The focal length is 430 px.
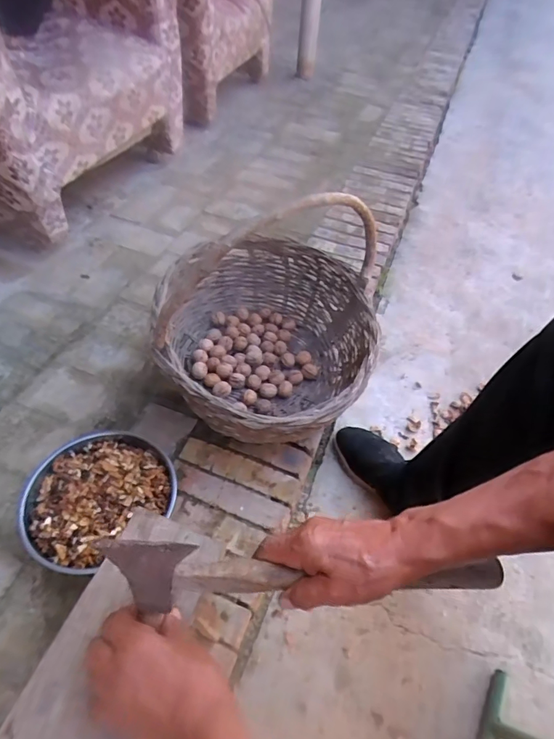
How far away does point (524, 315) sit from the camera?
120.0cm

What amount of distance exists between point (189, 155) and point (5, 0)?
2.077ft

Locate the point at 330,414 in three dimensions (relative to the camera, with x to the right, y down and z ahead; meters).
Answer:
(0.084, 0.070, 0.681)

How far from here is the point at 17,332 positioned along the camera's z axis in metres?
0.963

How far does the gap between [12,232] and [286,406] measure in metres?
0.875

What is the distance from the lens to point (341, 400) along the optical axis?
696 millimetres

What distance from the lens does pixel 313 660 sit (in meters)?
0.644

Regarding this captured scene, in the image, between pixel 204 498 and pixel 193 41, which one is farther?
pixel 193 41

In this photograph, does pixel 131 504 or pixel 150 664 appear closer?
pixel 150 664

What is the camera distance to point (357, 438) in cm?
86.5

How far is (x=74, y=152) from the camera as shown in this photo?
1.057 meters

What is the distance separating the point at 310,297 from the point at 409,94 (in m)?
1.729

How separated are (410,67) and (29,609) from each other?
272.8cm

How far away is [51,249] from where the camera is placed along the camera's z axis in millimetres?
1149

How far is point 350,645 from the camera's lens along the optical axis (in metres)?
0.662

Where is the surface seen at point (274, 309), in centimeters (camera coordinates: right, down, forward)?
(-0.6, -13.9, 101.1)

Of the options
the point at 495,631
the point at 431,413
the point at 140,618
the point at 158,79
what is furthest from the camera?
the point at 158,79

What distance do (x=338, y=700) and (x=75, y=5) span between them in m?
1.716

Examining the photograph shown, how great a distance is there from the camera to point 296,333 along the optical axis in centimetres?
98.8

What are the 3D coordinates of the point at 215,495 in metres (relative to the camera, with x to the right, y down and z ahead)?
(-0.108, 0.220, 0.760)

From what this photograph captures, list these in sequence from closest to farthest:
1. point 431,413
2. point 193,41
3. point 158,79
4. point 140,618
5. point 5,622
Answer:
point 140,618
point 5,622
point 431,413
point 158,79
point 193,41

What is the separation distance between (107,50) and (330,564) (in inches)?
49.73
